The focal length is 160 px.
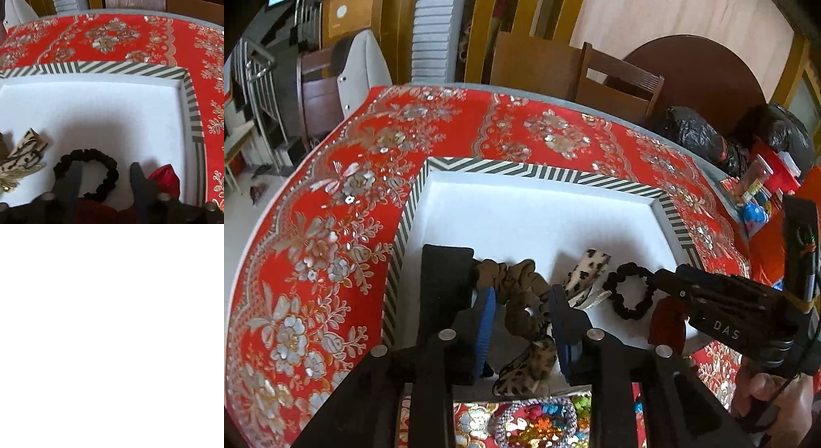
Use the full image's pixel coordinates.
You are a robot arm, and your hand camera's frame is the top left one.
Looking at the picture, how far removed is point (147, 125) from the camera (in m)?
0.18

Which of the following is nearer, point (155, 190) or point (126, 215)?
point (155, 190)

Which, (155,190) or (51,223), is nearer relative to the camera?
(51,223)

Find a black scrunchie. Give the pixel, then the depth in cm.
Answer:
(110, 172), 14.1 cm

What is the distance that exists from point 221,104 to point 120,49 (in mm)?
200

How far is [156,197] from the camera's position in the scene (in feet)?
0.25

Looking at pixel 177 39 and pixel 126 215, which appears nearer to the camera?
pixel 126 215

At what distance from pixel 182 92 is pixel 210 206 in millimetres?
153

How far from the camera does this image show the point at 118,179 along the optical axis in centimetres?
14.7

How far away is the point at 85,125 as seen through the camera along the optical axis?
0.19 m

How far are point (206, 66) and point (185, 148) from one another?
6.87 inches

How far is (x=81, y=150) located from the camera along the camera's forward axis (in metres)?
0.16

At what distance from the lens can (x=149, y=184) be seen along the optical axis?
0.09 metres

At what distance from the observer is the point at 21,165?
13.9cm

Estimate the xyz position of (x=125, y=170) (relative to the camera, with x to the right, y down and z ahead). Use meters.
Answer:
(0.014, 0.058, 0.151)

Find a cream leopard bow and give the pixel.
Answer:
[14,158]

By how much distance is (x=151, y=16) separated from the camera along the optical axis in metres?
0.37

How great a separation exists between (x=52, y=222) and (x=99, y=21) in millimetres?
444

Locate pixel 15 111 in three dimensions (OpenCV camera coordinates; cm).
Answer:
(-14.8, -0.4, 21.4)
